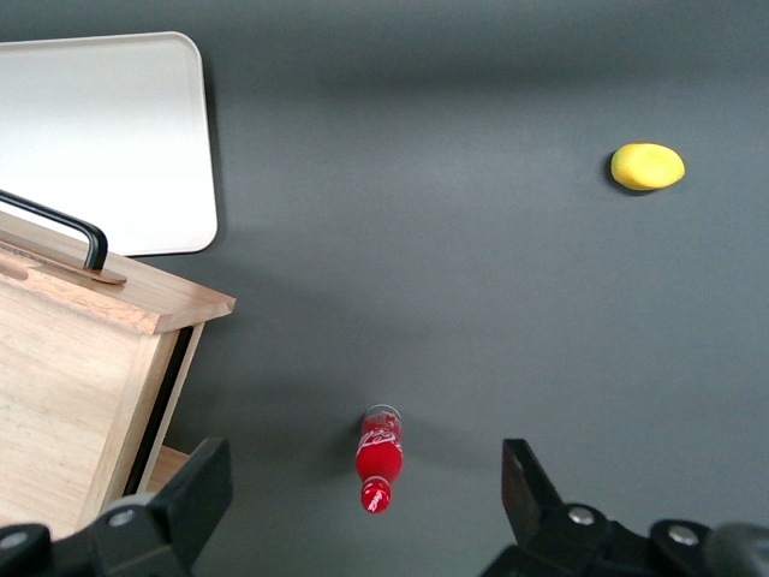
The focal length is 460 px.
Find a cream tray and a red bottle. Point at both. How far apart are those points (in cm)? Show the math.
Cream tray: pixel (107, 132), depth ≈ 58.3 cm
Red bottle: pixel (377, 462), depth ≈ 48.5 cm
Gap in the image plane ≈ 51.4 cm
Depth gap = 58.3 − 48.5 = 9.8 cm
Straight-line distance = √(gap in the image plane² + depth gap²) = √(51.4² + 9.8²) = 52.3 cm
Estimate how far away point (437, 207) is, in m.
0.598
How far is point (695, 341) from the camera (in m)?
0.618
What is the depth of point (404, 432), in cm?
62.8
